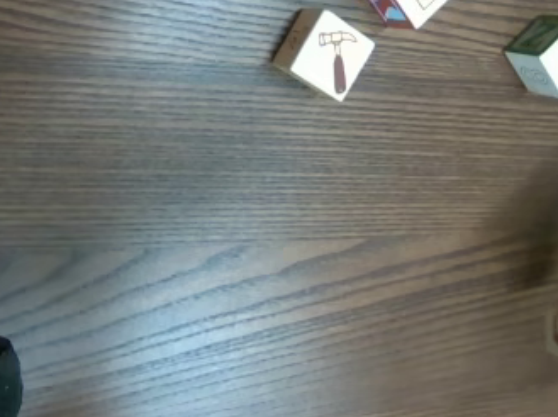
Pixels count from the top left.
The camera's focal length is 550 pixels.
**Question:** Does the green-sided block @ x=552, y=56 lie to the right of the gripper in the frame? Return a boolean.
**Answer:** true

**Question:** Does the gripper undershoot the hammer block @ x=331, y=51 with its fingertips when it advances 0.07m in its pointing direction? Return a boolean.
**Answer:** true

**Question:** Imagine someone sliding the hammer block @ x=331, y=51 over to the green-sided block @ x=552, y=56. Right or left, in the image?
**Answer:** right

